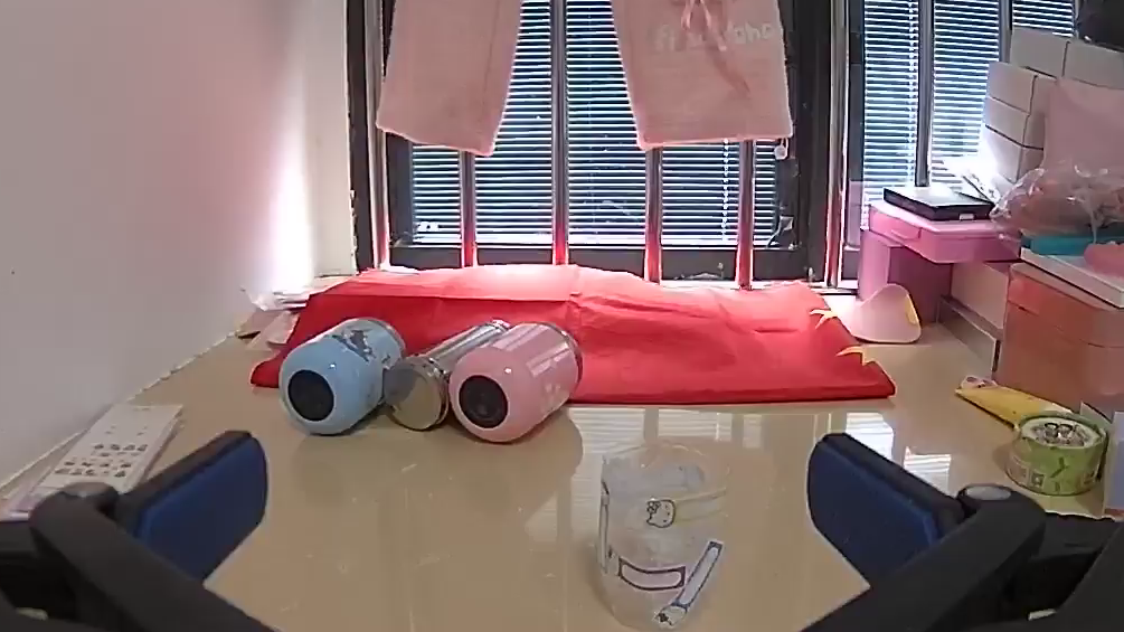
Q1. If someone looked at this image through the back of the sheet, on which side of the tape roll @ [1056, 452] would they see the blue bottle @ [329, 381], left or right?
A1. right

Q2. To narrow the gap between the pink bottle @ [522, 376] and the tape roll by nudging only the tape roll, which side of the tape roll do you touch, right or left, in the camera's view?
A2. right

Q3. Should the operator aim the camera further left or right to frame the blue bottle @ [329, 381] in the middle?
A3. left

